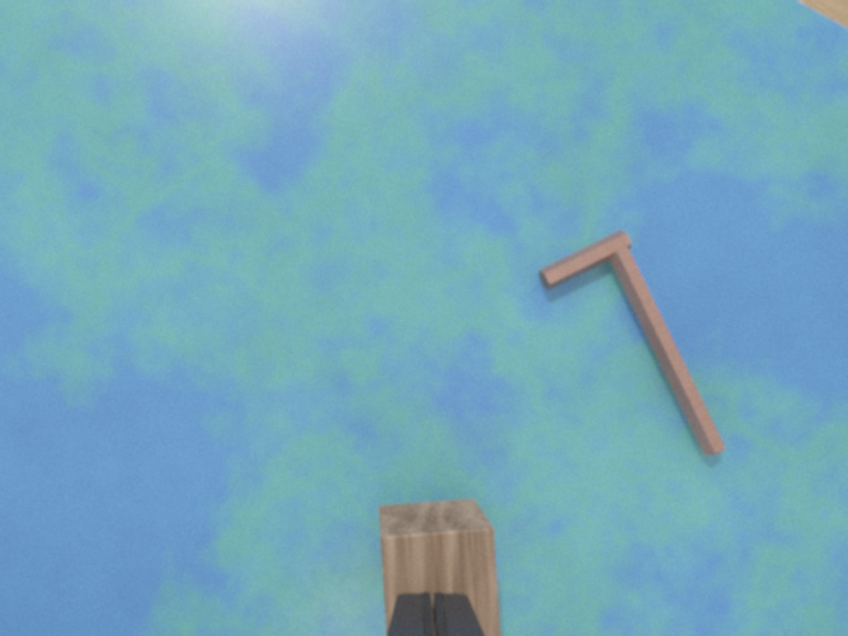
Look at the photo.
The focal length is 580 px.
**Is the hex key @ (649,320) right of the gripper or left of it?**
Right

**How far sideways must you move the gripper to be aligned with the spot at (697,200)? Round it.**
Right by 10 cm

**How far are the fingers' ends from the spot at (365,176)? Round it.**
13 cm

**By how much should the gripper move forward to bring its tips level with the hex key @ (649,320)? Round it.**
5 cm

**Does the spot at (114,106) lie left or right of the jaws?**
Left

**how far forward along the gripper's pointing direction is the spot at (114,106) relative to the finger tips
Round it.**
6 cm

